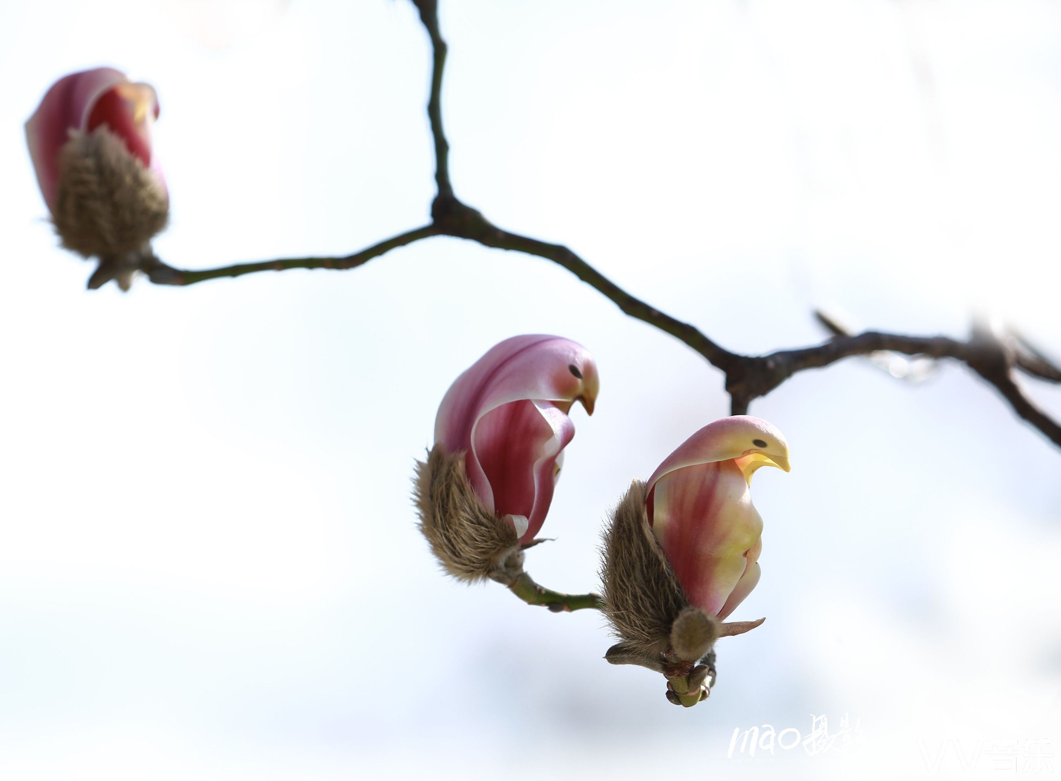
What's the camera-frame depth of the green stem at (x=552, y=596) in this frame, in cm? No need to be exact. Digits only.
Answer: 23
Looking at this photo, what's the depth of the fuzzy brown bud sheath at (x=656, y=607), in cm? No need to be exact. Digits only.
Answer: 21
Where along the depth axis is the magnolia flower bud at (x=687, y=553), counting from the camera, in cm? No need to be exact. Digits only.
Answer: 21
